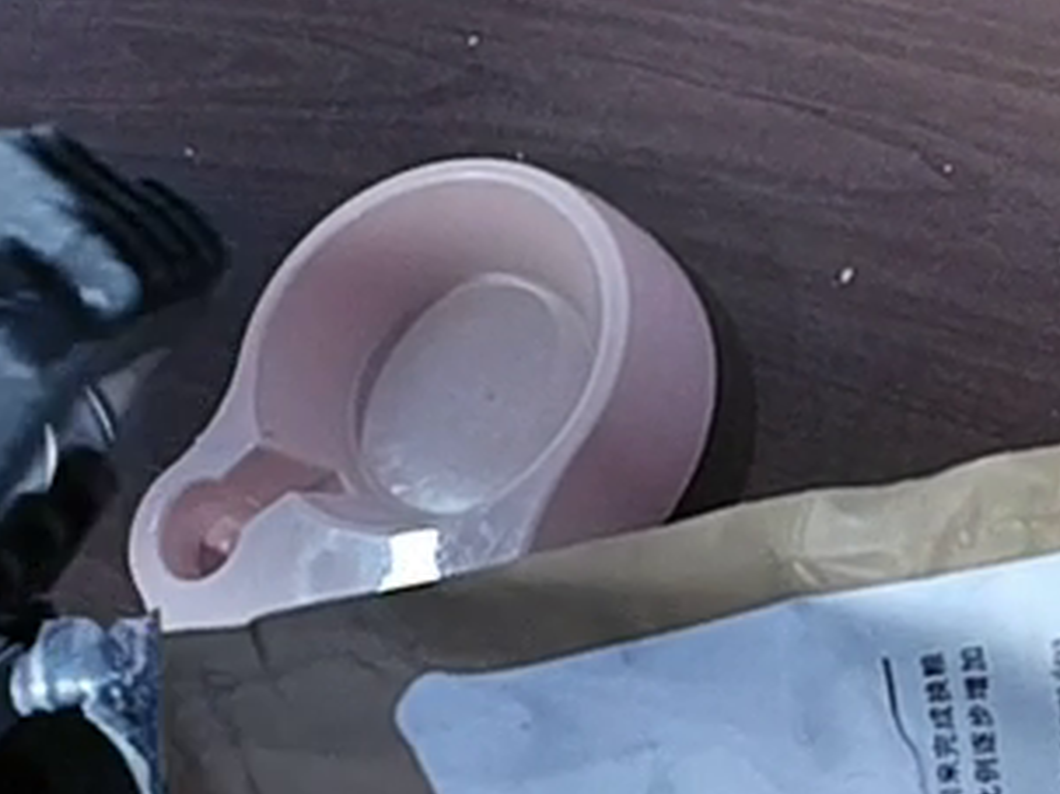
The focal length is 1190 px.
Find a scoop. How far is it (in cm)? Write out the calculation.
Location: (474, 379)
Endpoints: (208, 429), (700, 304)
Apparent size = sqrt((700 - 208)**2 + (429 - 304)**2) = 508 px
Real size ~ 16.6 cm
Depth = focal length * real size / apparent size = 1190 * 16.6 / 508 = 38.9 cm
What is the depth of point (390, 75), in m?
0.489
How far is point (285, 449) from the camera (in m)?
0.385
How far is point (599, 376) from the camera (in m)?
0.338
